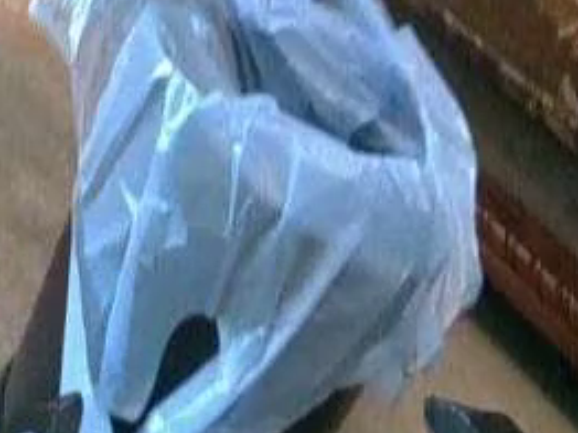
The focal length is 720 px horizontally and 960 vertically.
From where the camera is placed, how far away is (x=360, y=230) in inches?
13.32

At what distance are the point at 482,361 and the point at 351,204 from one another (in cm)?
71.0

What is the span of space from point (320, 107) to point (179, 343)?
13.6cm

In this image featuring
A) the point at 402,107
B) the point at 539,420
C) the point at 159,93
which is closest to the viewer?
the point at 159,93

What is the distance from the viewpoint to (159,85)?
351mm

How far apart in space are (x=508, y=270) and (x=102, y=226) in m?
0.716

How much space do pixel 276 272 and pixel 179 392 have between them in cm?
7.8

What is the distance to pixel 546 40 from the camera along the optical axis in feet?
2.804

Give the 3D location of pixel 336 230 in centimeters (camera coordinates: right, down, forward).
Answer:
(2.1, 0.5, 33.8)

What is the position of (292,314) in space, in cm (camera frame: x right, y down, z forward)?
(0.1, 3.5, 35.1)

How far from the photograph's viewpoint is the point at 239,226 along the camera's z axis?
1.120ft

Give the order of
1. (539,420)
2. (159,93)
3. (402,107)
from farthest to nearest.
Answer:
(539,420), (402,107), (159,93)

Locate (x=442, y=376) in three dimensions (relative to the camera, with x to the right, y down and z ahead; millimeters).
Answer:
(186, 147, 916)

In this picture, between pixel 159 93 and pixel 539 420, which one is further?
pixel 539 420

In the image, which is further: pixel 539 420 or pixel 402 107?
pixel 539 420

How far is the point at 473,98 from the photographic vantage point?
96.5cm

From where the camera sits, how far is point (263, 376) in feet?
1.181

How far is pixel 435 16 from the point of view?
0.914m

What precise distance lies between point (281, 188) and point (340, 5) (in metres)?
0.164

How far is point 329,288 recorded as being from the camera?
1.130ft

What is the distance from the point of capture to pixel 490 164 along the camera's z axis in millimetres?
974

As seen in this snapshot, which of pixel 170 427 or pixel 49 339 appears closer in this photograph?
pixel 170 427
